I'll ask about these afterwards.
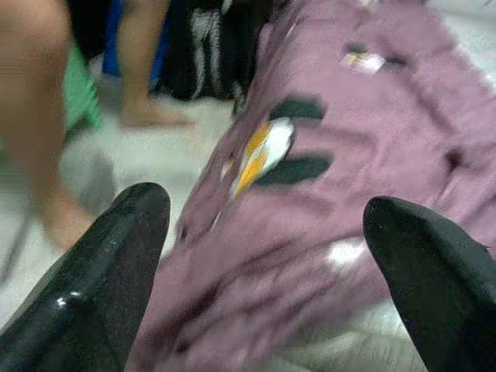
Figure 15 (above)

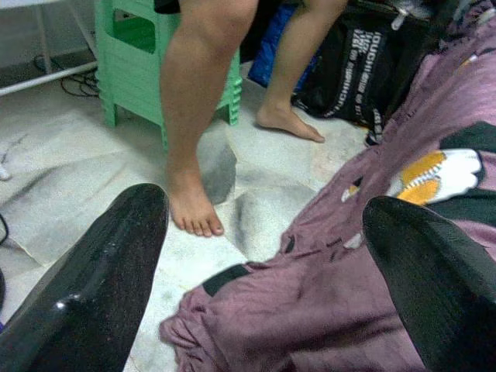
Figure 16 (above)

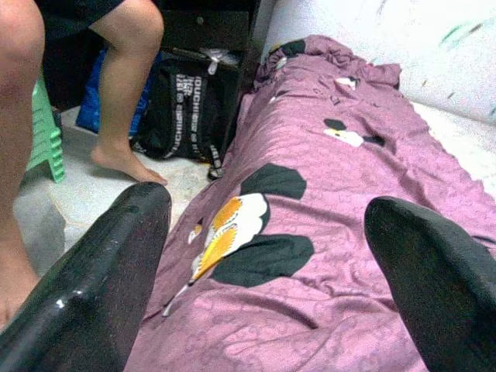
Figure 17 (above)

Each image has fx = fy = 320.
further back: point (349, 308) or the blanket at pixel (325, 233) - The blanket at pixel (325, 233)
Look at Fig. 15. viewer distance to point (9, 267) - 67.6 cm
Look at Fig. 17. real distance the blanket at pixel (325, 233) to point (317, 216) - 3.8 cm
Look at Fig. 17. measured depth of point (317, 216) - 36.6 cm
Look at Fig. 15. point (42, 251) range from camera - 71.3 cm
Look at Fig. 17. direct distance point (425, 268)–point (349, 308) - 18.5 cm
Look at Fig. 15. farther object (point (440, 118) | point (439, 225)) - Point (440, 118)
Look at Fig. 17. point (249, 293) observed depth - 23.2 cm
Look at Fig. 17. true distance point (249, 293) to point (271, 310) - 2.1 cm
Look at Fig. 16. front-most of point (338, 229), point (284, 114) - Point (338, 229)
